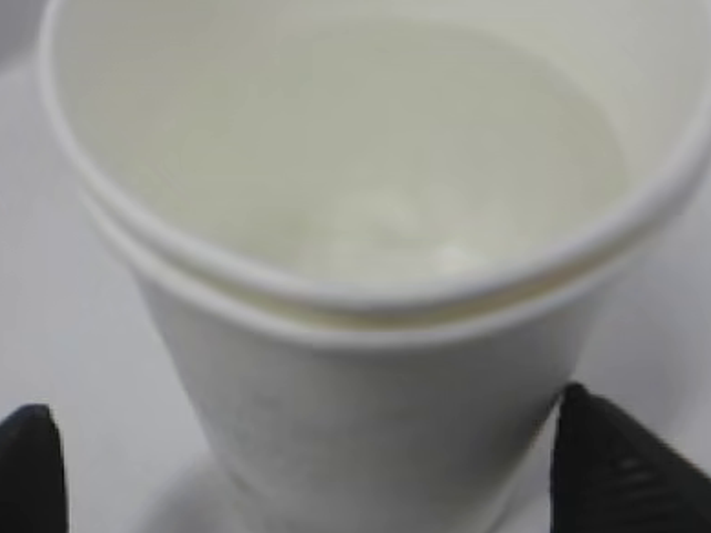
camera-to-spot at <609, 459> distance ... 4 inches.
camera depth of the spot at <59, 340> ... 7 inches.
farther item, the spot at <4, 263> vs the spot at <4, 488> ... The spot at <4, 263>.
